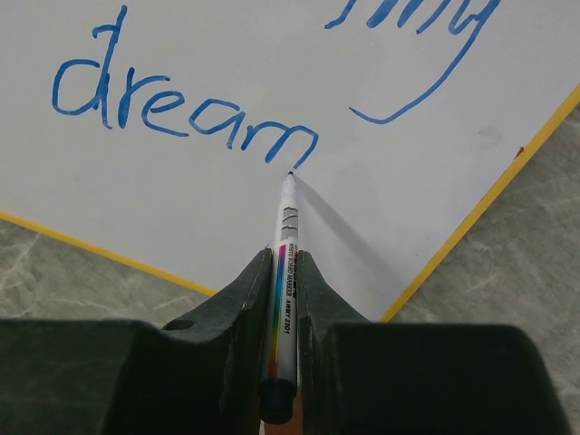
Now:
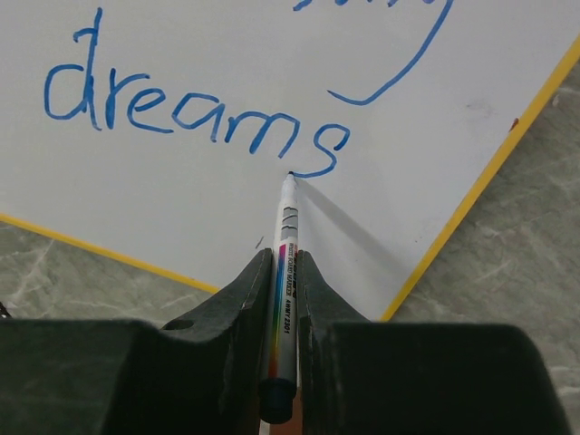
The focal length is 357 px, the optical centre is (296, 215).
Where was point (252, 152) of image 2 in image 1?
[267, 161]
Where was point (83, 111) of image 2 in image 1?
[94, 108]
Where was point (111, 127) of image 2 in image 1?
[122, 126]
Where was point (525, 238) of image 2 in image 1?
[511, 254]
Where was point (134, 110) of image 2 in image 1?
[150, 111]
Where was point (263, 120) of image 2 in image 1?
[282, 131]
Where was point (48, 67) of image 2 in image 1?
[61, 61]
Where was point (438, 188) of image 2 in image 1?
[443, 206]
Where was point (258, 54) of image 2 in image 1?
[284, 67]
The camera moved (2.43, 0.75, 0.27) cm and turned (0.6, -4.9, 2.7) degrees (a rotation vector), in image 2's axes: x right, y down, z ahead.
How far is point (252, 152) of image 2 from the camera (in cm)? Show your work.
Same point in image 1: (267, 161)
Lens distortion: small
Corrected for the turn = (267, 161) rotated by (-0.6, 4.9, -2.7) degrees = (295, 166)
Parallax in x = 295 − 252 = 43 px
Pixels from centre = 295 − 296 = -1 px
Depth = (focal length × move right − pixels from centre × move ahead) ÷ parallax = (357 × 2.43 − (-1) × 0.27) ÷ 43 = (867.51 − (-0.27)) ÷ 43 = 867.78 ÷ 43 = 20.2 cm
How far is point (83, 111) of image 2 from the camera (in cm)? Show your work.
Same point in image 1: (94, 108)
Lens distortion: small
Corrected for the turn = (94, 108) rotated by (-0.6, 4.9, -2.7) degrees = (129, 125)
Parallax in x = 129 − 83 = 46 px
Pixels from centre = 129 − 296 = -167 px
Depth = (focal length × move right − pixels from centre × move ahead) ÷ parallax = (357 × 2.43 − (-167) × 0.27) ÷ 46 = (867.51 − (-45.09)) ÷ 46 = 912.6 ÷ 46 = 19.8 cm
